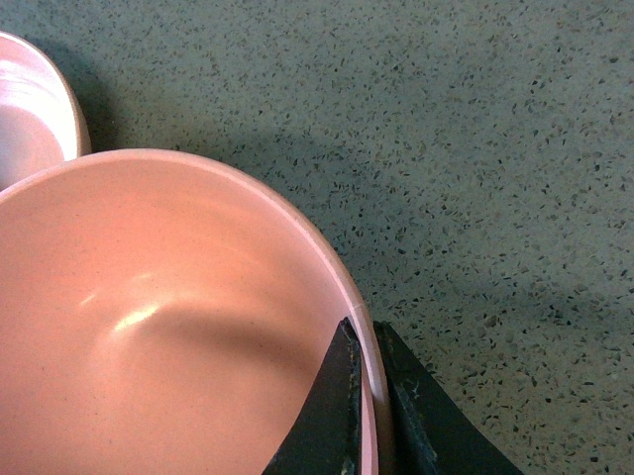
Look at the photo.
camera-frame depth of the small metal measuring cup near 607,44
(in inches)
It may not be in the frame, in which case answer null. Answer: null
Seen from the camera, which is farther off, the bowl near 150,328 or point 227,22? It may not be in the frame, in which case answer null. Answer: point 227,22
